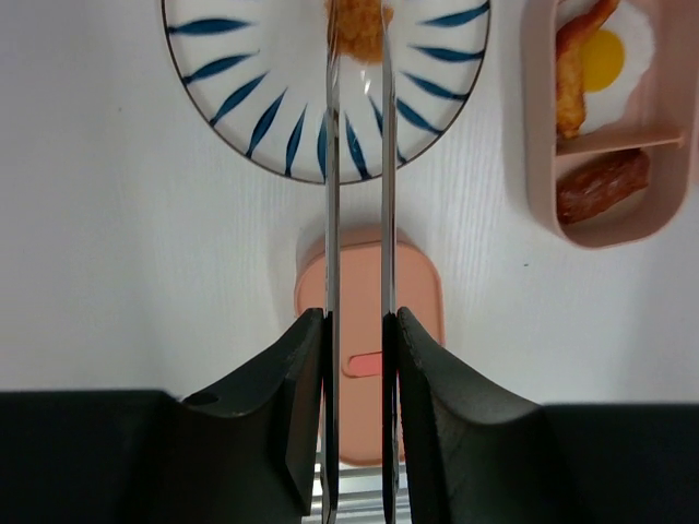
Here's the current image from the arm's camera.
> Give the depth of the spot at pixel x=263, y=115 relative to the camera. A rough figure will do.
The spot at pixel x=263, y=115 sits 11 inches from the camera.
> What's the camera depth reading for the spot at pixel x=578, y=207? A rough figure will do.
The estimated depth of the spot at pixel x=578, y=207 from the camera is 13 inches.
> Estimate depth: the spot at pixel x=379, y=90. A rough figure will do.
The spot at pixel x=379, y=90 has a depth from the camera of 11 inches.
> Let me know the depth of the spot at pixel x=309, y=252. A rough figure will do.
In camera coordinates, the spot at pixel x=309, y=252 has a depth of 13 inches.
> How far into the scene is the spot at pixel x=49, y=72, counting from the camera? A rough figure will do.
From the viewpoint of this photo, the spot at pixel x=49, y=72 is 11 inches away.
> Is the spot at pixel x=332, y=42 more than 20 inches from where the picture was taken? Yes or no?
No.
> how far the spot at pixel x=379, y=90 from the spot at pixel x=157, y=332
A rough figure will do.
The real-world distance between the spot at pixel x=379, y=90 and the spot at pixel x=157, y=332 is approximately 10 inches.
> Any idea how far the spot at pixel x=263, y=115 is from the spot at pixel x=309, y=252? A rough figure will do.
The actual distance between the spot at pixel x=263, y=115 and the spot at pixel x=309, y=252 is close to 4 inches.
